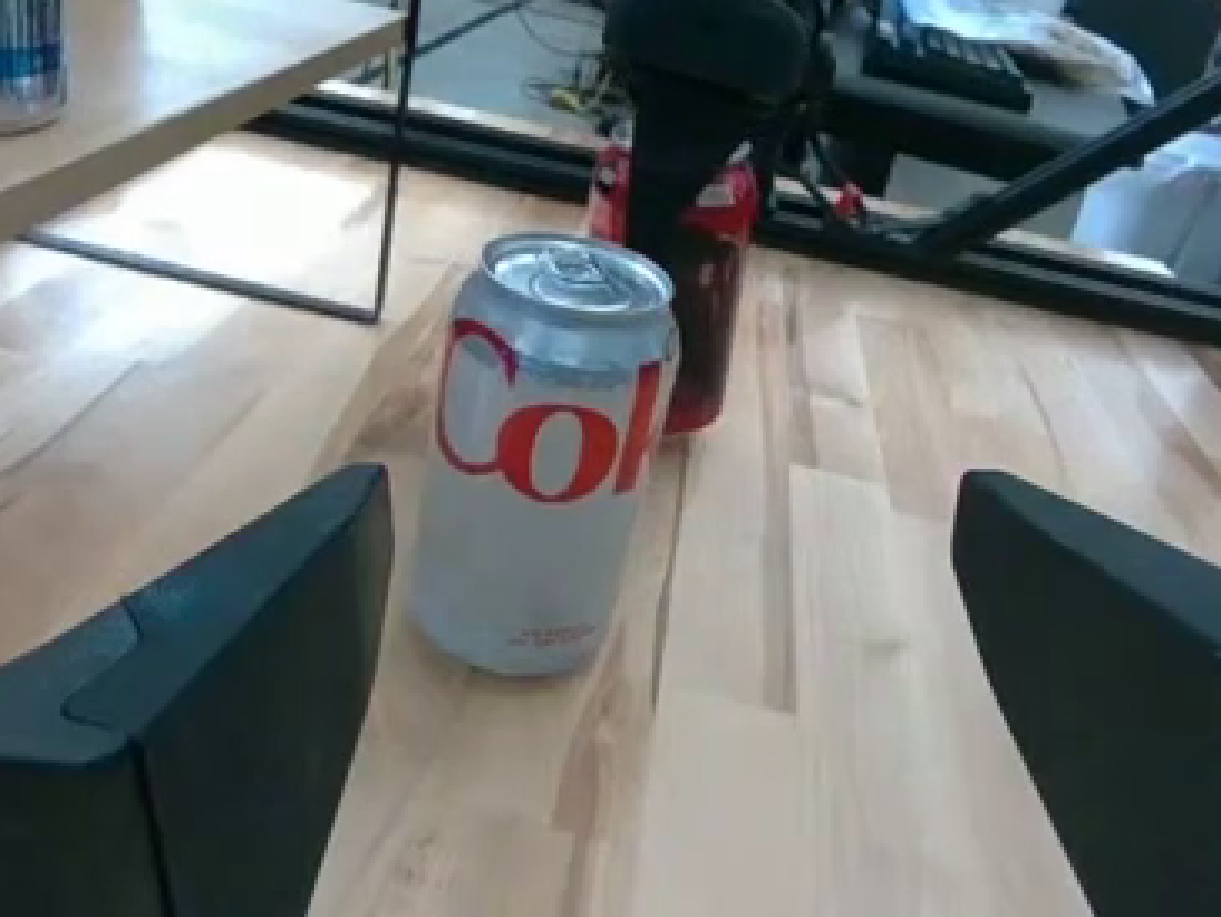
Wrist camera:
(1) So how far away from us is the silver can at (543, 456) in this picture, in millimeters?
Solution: 289
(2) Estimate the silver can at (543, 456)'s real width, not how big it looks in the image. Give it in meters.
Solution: 0.060
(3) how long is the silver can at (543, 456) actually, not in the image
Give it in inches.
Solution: 5.2
